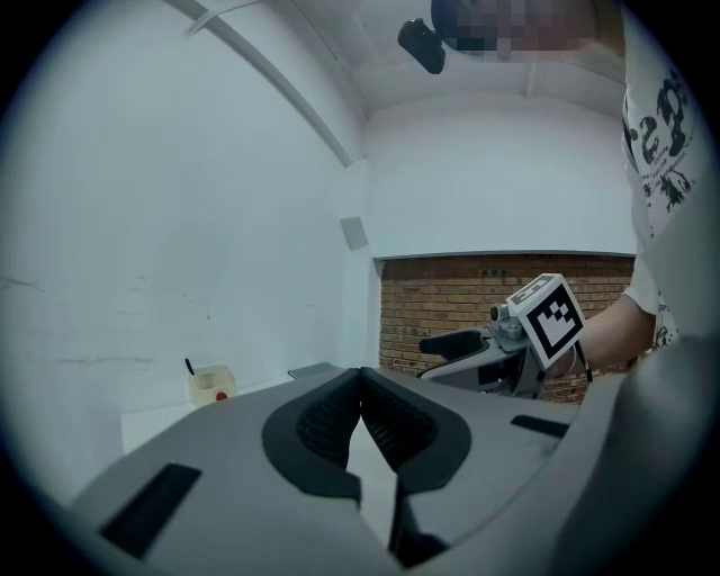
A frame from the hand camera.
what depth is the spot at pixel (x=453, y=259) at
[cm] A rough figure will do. Roughly 116 cm.
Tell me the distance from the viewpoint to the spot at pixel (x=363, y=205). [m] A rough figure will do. 1.14 m.
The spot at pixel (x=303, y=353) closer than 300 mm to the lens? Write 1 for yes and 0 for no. 0
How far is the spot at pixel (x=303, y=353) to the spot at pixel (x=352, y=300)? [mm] It comes to 511 mm.
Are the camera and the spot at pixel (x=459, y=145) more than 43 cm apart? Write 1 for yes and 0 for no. 1
